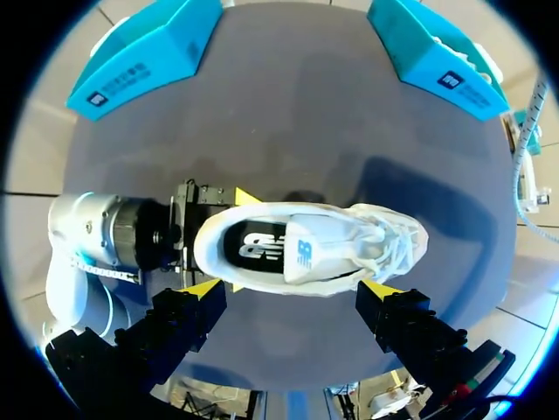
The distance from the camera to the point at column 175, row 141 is 24.1 cm.
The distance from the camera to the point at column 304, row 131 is 25.0 cm.
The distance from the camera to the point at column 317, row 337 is 25.5 cm.
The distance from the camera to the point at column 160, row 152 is 24.0 cm.
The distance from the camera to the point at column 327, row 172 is 25.2 cm.
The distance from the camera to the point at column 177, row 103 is 23.9 cm.
